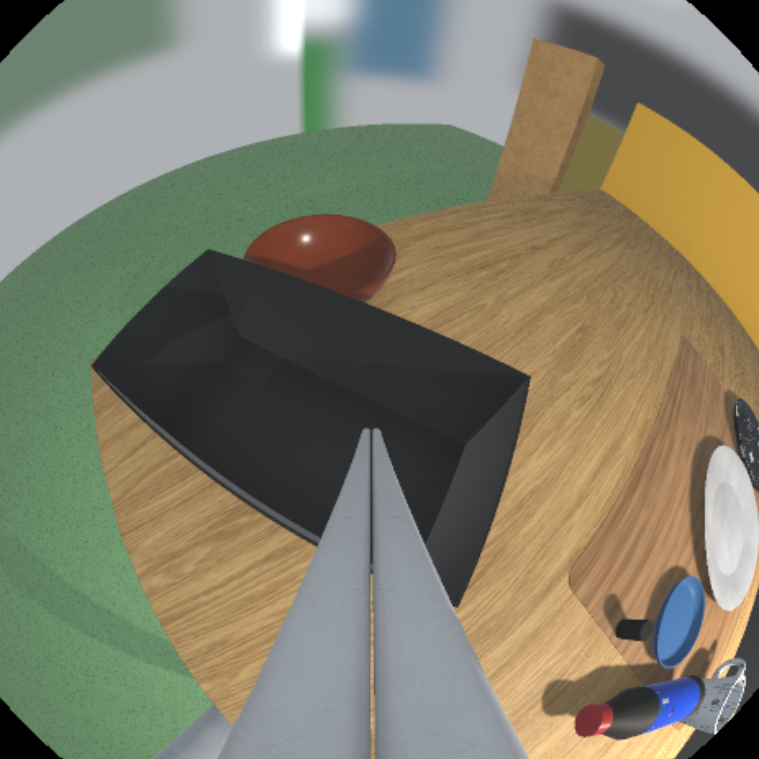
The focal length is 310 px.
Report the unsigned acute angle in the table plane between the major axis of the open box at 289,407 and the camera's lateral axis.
26°.
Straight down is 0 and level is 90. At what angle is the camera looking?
32°.
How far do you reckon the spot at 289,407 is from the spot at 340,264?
0.169 metres.
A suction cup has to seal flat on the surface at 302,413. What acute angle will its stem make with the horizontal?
90°.
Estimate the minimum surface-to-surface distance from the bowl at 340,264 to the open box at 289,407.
0.016 metres.
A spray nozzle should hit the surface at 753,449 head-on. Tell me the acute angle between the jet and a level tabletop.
88°.
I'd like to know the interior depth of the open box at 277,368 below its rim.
0.097 metres.
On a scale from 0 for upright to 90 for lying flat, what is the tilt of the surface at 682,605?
90°.
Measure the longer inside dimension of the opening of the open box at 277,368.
0.214 metres.
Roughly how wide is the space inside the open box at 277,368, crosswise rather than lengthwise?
0.108 metres.
